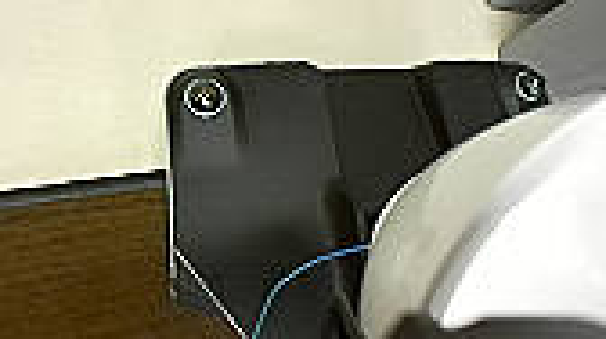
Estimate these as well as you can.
Find the distance between pixel x=211, y=84 and the camera. -> 44 cm
Depth of pixel x=88, y=178 from the viewer? -> 64 cm
Pixel x=586, y=124 closer than pixel x=236, y=182? Return a boolean. -> True
How far does pixel x=189, y=207 lie from the point of view of this shot? -> 41 cm
Distance of pixel x=340, y=304 from the lens? -> 12 cm
Find the distance between pixel x=340, y=304 and pixel x=189, y=207. -> 33 cm
